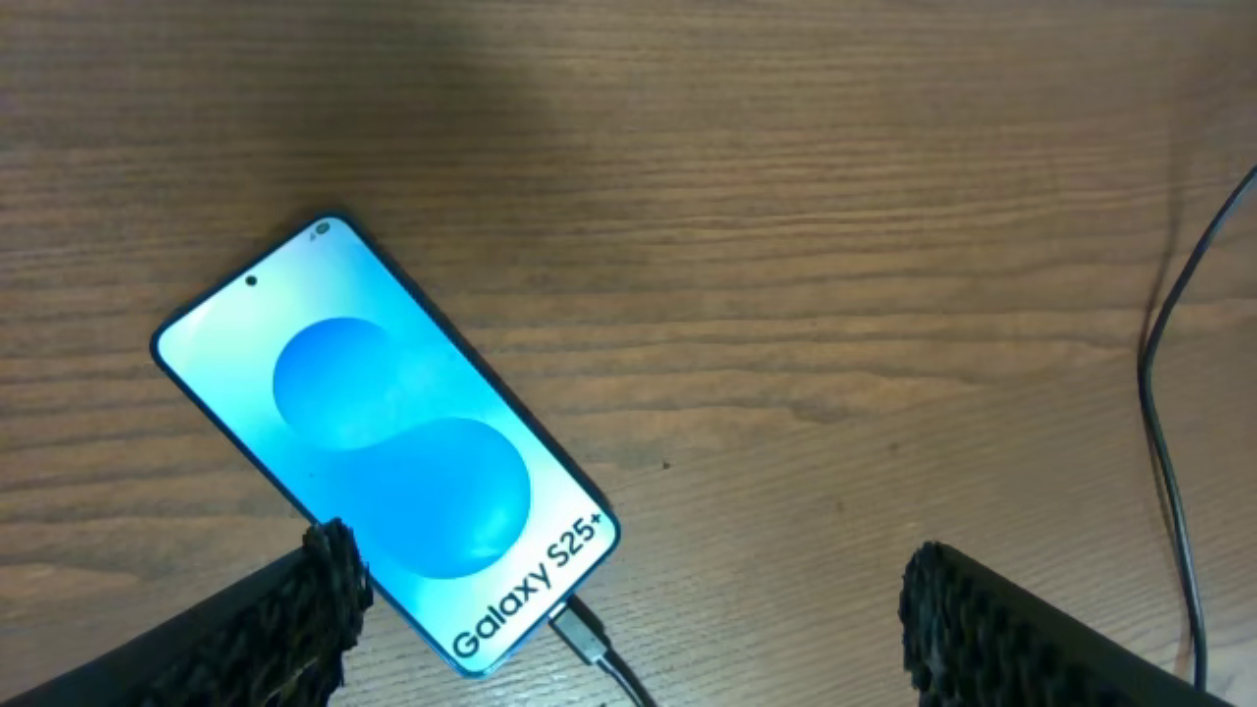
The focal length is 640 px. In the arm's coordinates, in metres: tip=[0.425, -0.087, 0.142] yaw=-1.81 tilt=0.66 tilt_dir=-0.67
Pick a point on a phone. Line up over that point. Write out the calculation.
Phone: at (334, 374)
Where the gripper would land: (509, 497)
Error right in the picture ≈ -0.061 m
Error up in the picture ≈ 0.042 m
Picture right, in the arm's axes = (cos(yaw), sin(yaw)) = (cos(-1.81), sin(-1.81)) = (-0.237, -0.972)
Picture up, in the arm's axes = (-sin(yaw), cos(yaw)) = (0.972, -0.237)
Move = error right × picture right + error up × picture up = -0.061 × (-0.237, -0.972) + 0.042 × (0.972, -0.237) = (0.055, 0.049) m
New position = tip + move = (0.425, -0.087) + (0.055, 0.049) = (0.480, -0.038) m
Length of the move = √(0.055² + 0.049²) = 0.074 m
Lined up before moving (within 0.02 m)? 0.074 ≥ 0.02, so no
